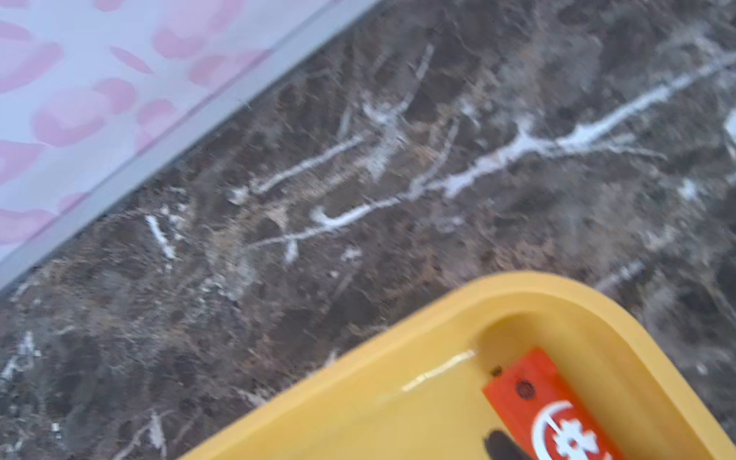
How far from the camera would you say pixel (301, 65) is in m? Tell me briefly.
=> It's roughly 0.349 m from the lens.
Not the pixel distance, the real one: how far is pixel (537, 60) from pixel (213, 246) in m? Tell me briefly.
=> They're about 0.249 m apart.
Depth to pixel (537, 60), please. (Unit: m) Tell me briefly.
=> Around 0.307 m.
